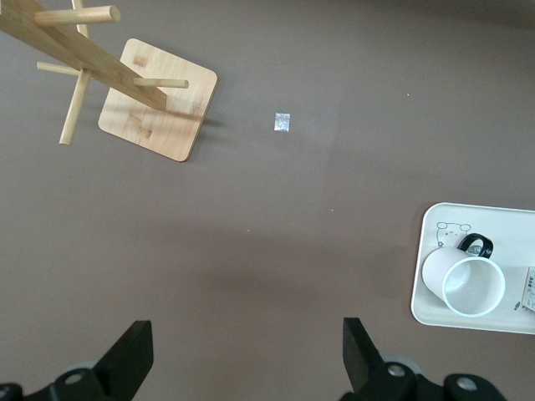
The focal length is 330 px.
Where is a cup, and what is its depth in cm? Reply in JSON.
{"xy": [469, 281], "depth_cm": 55.8}
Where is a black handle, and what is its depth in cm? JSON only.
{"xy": [471, 238], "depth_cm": 53.6}
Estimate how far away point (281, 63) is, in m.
0.54
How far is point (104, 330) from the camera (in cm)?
58.0
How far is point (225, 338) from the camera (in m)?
0.58
